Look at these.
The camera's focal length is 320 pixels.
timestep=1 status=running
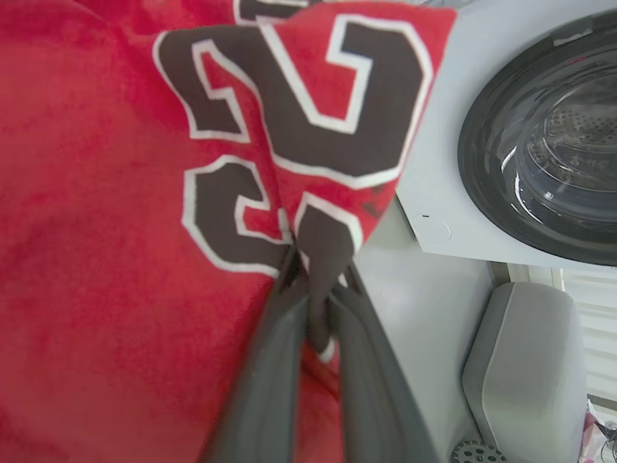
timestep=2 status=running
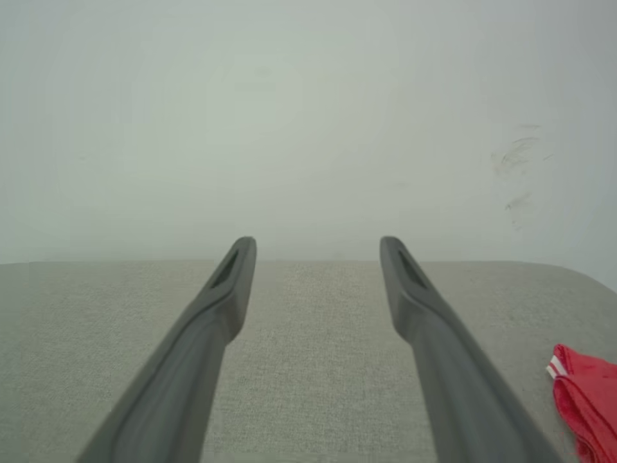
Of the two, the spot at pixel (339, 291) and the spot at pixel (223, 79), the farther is the spot at pixel (223, 79).
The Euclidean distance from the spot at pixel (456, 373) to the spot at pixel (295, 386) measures 23.4 centimeters.
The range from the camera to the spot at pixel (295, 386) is 27.0 centimeters.
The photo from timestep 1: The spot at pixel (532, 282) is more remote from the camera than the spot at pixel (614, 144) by 66.7 centimeters.
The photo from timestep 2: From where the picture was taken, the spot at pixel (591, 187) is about 55.8 centimeters away.
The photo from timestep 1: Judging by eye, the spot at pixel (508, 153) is 53.2 centimeters from the camera.
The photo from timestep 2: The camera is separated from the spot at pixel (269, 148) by 61.9 centimeters.
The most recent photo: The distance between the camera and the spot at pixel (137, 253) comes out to 75.9 centimeters.
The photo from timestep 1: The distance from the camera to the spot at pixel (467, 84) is 49.3 centimeters.
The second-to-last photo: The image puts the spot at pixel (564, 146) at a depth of 48.9 centimeters.
